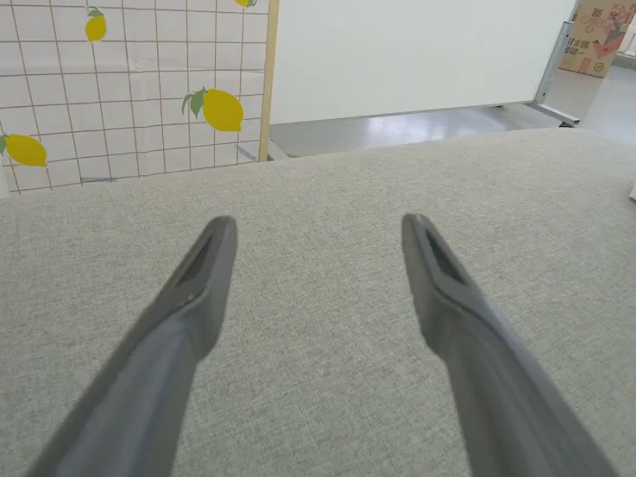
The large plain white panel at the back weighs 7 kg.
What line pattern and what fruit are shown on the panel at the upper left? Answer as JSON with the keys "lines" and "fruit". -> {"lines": "grid", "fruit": "lemon"}
The lemon-print tiled wall at (11, 34) — depth? -> ~55.5cm.
Distance of point (607, 436) from the lens? -> ~17.4cm.
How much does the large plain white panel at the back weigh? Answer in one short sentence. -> The large plain white panel weighs 7 kg.
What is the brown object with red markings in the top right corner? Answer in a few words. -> A cardboard box
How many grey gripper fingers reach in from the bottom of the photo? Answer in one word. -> Two
